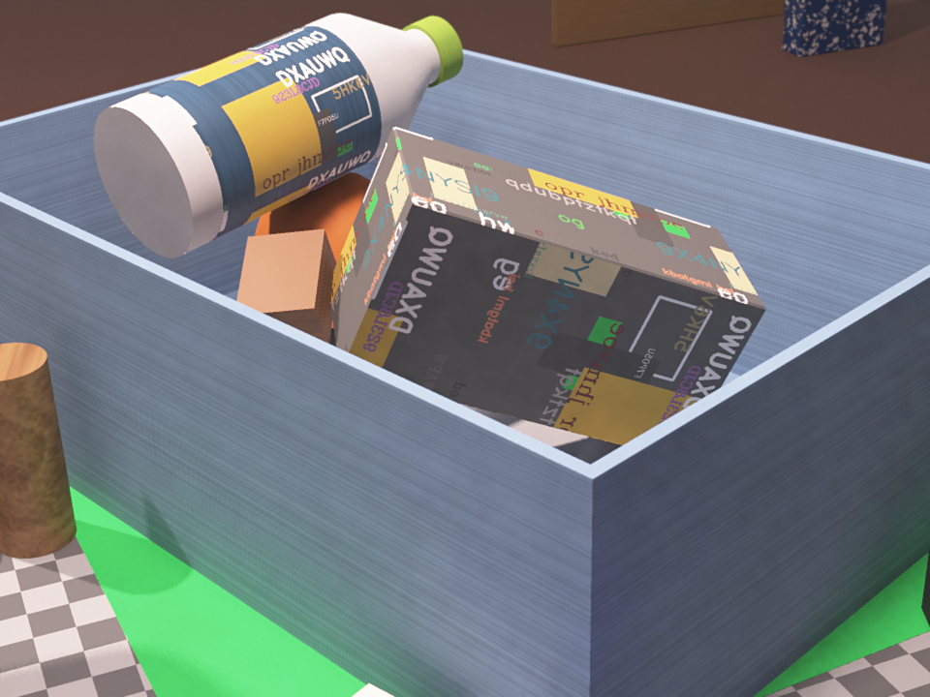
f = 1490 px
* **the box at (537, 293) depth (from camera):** 53 centimetres
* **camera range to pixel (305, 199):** 65 centimetres
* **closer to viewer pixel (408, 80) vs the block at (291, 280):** The block at (291, 280)
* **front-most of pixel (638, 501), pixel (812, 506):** Pixel (638, 501)
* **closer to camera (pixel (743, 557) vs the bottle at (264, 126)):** Pixel (743, 557)
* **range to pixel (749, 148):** 62 centimetres
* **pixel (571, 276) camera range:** 52 centimetres
